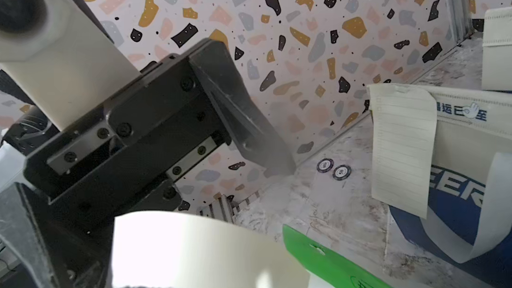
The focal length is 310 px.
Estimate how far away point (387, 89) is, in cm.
33.2
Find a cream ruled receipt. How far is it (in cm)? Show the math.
Position in the image: (404, 106)
Opposite edges: (402, 84), (405, 210)
Apparent size = √((405 − 402)² + (210 − 84)²) = 126 px
Actual size ≈ 13.7 cm
Depth = focal length × actual size ÷ apparent size = 310 × 13.7 ÷ 126 = 33.7 cm
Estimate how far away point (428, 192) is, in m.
0.34
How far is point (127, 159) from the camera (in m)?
0.17
